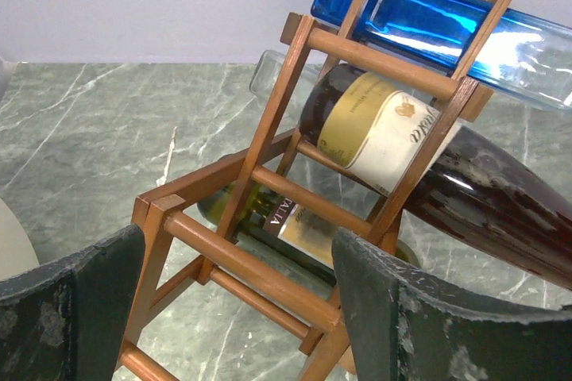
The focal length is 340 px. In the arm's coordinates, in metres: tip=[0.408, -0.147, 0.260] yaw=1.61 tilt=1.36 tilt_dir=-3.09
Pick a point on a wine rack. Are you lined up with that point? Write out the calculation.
Wine rack: pixel (461, 94)
Where the gripper would land if lowered vertically: (240, 249)
Gap right in the picture ≈ 0.126 m
Gap up in the picture ≈ 0.088 m
Picture right, in the arm's axes = (cos(yaw), sin(yaw)) = (cos(1.61), sin(1.61)) = (-0.039, 0.999)
Picture up, in the arm's axes = (-sin(yaw), cos(yaw)) = (-0.999, -0.039)
Move = gap right × picture right + gap up × picture up = 0.126 × (-0.039, 0.999) + 0.088 × (-0.999, -0.039) = (-0.093, 0.122) m
Goal = tip + move = (0.408, -0.147) + (-0.093, 0.122) = (0.315, -0.025) m
Distance to move = √((-0.093)² + 0.122²) = 0.153 m
Lined up (within 0.02 m)? 0.153 ≥ 0.02, so no
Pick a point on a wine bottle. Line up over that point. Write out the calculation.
Wine bottle: pixel (480, 196)
Where the gripper would land if lowered vertically: (240, 249)
Gap right in the picture ≈ 0.154 m
Gap up in the picture ≈ 0.049 m
Picture right, in the arm's axes = (cos(yaw), sin(yaw)) = (cos(1.61), sin(1.61)) = (-0.039, 0.999)
Picture up, in the arm's axes = (-sin(yaw), cos(yaw)) = (-0.999, -0.039)
Move = gap right × picture right + gap up × picture up = 0.154 × (-0.039, 0.999) + 0.049 × (-0.999, -0.039) = (-0.055, 0.152) m
Goal = tip + move = (0.408, -0.147) + (-0.055, 0.152) = (0.353, 0.005) m
Distance to move = √((-0.055)² + 0.152²) = 0.162 m
Lined up before the move (within 0.02 m)? 0.162 ≥ 0.02, so no
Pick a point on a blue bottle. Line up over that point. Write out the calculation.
Blue bottle: pixel (531, 63)
Where the gripper would land if lowered vertically: (240, 249)
Gap right in the picture ≈ 0.244 m
Gap up in the picture ≈ 0.185 m
Picture right, in the arm's axes = (cos(yaw), sin(yaw)) = (cos(1.61), sin(1.61)) = (-0.039, 0.999)
Picture up, in the arm's axes = (-sin(yaw), cos(yaw)) = (-0.999, -0.039)
Move = gap right × picture right + gap up × picture up = 0.244 × (-0.039, 0.999) + 0.185 × (-0.999, -0.039) = (-0.194, 0.237) m
Goal = tip + move = (0.408, -0.147) + (-0.194, 0.237) = (0.214, 0.090) m
Distance to move = √((-0.194)² + 0.237²) = 0.306 m
Lined up before the move (within 0.02 m)? 0.306 ≥ 0.02, so no
